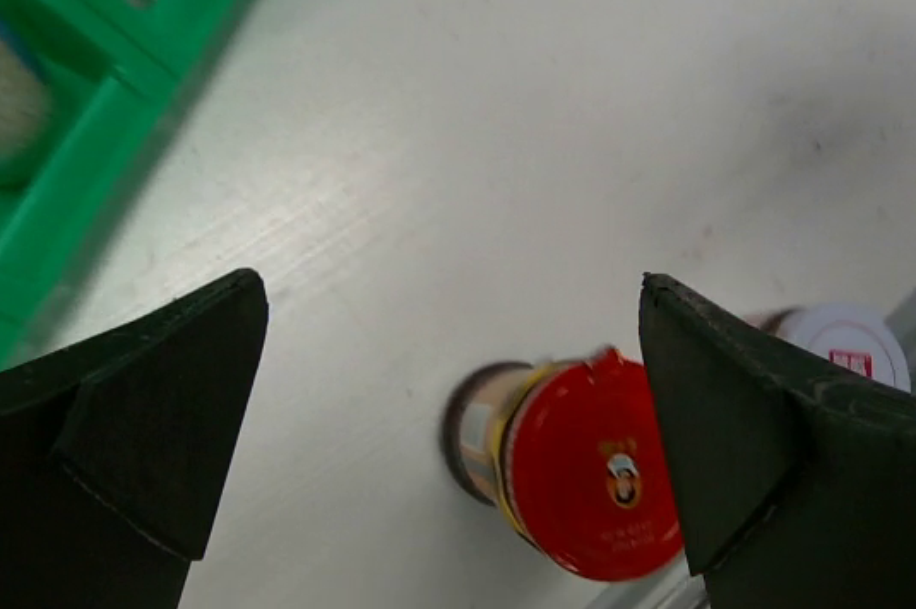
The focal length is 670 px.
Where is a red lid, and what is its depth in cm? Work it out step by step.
Location: (586, 474)
Edge pixels: (563, 370), (608, 581)
Size in pixels = √((608 - 563)² + (581 - 370)²) = 216 px
Actual size ≈ 6.2 cm
Distance from the camera = focal length × actual size / size in pixels = 670 × 6.2 / 216 = 19.2 cm
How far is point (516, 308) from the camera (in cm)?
34.6
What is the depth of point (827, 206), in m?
0.405
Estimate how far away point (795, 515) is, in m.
0.077
